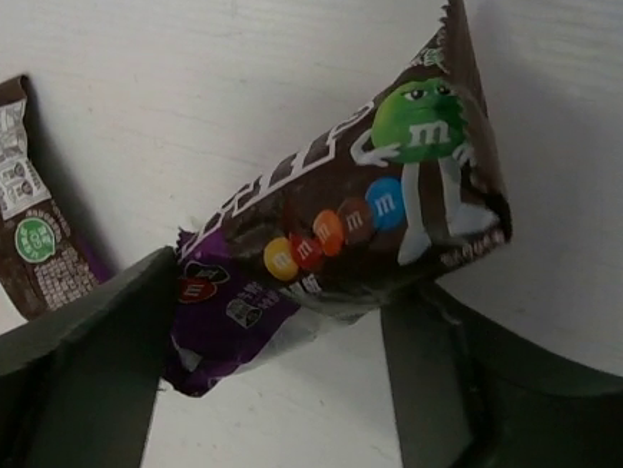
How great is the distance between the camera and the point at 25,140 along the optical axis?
0.671 feet

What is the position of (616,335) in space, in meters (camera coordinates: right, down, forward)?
(0.068, 0.022, 0.126)

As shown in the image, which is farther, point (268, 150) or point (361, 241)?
point (268, 150)

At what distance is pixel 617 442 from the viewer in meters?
0.045

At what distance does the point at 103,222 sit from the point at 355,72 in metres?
0.121

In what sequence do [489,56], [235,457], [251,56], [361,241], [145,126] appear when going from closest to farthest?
[361,241]
[489,56]
[251,56]
[145,126]
[235,457]

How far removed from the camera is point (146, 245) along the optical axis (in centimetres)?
20.2

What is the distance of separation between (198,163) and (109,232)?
0.058 metres

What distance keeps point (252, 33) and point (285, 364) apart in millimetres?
103

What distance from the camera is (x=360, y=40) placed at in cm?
13.5

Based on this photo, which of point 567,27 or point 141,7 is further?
point 141,7

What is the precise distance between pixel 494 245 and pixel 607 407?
45 millimetres

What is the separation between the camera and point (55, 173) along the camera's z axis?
218mm

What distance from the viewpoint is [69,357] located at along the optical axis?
8.1cm

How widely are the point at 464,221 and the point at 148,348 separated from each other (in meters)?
0.072

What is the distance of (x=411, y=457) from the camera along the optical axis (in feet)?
0.360

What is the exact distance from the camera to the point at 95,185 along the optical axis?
0.679 ft

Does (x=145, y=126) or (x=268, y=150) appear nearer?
(x=268, y=150)

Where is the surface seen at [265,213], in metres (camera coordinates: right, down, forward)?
(-0.009, -0.004, 0.107)

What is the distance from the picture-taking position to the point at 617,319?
125 mm

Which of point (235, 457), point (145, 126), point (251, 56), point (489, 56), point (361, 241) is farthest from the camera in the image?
point (235, 457)

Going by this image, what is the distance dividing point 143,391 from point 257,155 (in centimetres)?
7.4

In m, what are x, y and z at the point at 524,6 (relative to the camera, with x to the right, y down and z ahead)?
(0.044, -0.047, 0.113)
